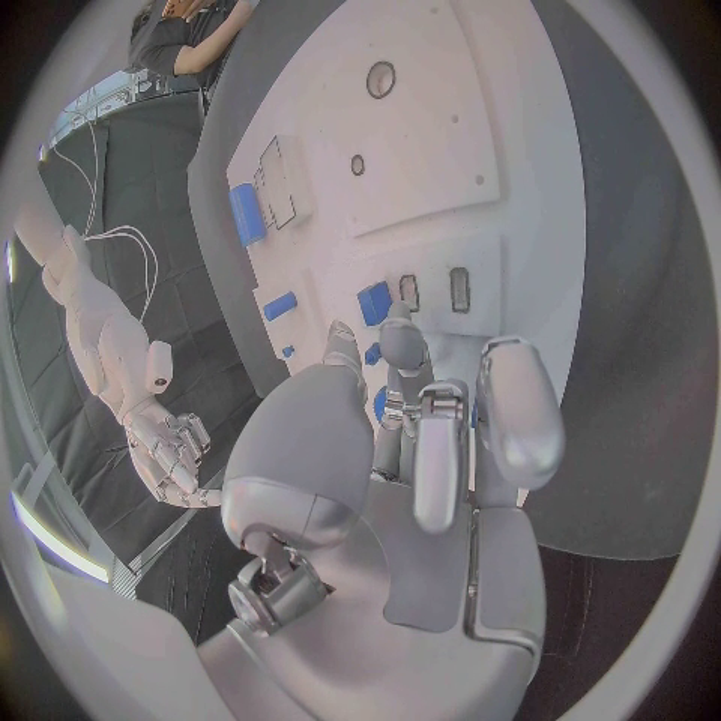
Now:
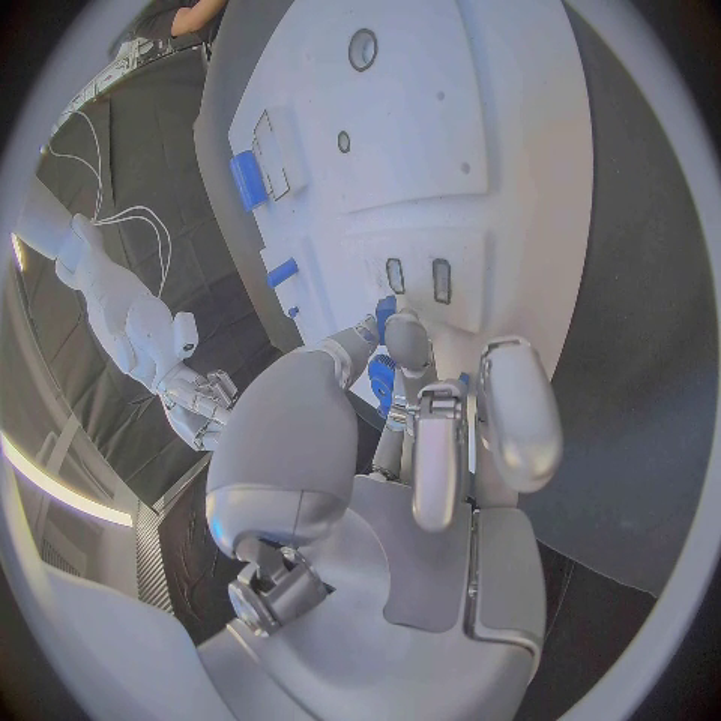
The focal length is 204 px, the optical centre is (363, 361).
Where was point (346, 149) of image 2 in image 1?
[359, 172]
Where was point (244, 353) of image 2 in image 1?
[227, 407]
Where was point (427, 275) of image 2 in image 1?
[444, 287]
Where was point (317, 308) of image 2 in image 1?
[317, 344]
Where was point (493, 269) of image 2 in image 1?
[507, 272]
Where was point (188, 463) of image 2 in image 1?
[164, 522]
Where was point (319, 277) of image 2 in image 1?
[319, 310]
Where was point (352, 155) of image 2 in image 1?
[365, 177]
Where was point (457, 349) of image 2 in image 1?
[473, 362]
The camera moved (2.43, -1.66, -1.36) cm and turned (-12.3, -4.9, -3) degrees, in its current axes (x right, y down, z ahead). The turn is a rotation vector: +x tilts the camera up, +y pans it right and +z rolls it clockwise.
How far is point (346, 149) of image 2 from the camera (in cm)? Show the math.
Match in image 1: (359, 172)
Lens distortion: too large to triangulate
Depth by eye: about 10.8 cm
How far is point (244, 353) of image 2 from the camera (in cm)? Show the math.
Match in image 1: (227, 407)
Lens distortion: too large to triangulate
Depth by eye: about 111.6 cm
